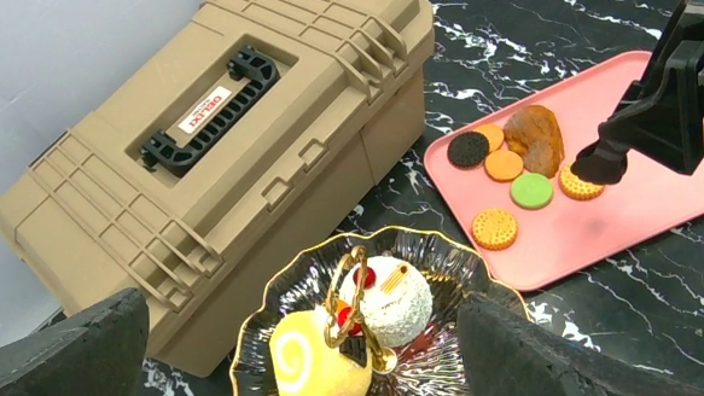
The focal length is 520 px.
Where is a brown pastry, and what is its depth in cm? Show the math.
Position in the image: (534, 140)
Edge pixels: (516, 112), (559, 165)
Size in pixels = √((559 - 516)² + (165 - 112)²) = 68 px
Physical size ≈ 8.1 cm
Depth = focal length × physical size / size in pixels = 520 × 8.1 / 68 = 61.9 cm
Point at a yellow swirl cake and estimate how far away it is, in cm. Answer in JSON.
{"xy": [324, 382], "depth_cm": 26.5}
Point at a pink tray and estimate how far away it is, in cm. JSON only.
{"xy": [576, 232], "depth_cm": 54.9}
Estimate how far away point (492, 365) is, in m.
0.12
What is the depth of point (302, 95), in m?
0.46
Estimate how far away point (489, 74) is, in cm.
68.3
